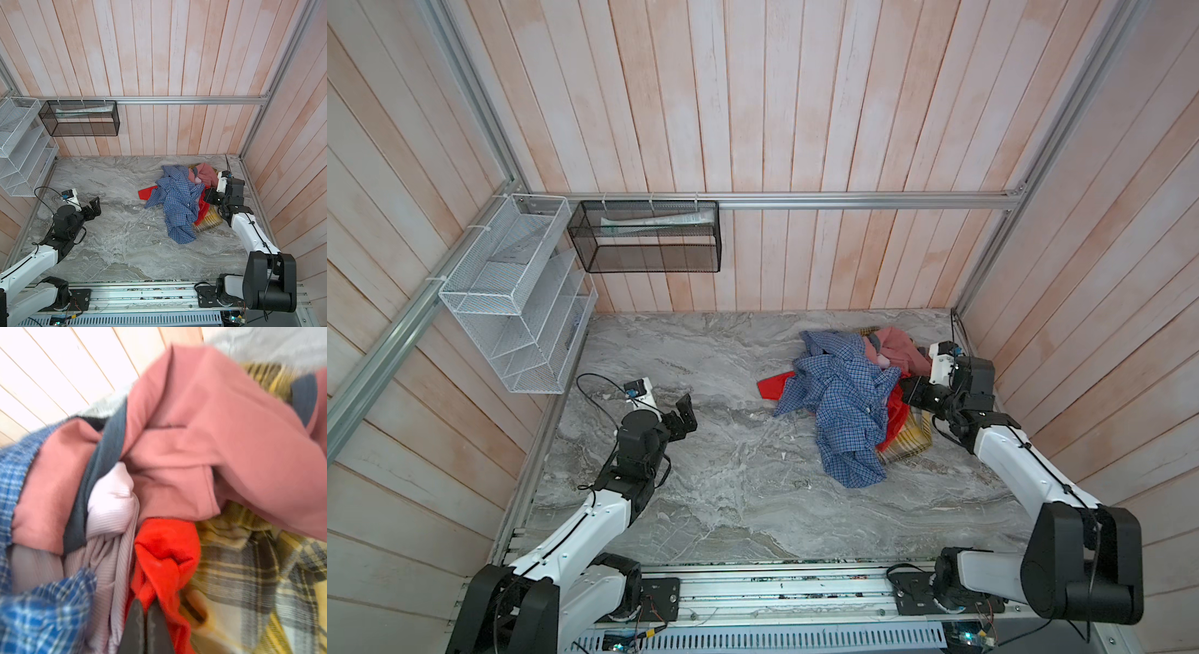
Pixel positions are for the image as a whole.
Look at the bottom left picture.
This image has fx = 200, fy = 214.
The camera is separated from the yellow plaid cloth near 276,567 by 13.1 cm.
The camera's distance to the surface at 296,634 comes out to 12.3 cm.
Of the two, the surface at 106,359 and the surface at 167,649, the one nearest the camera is the surface at 167,649.
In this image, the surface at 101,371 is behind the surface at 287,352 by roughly 12.5 cm.
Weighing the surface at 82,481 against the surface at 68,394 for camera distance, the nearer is the surface at 82,481.
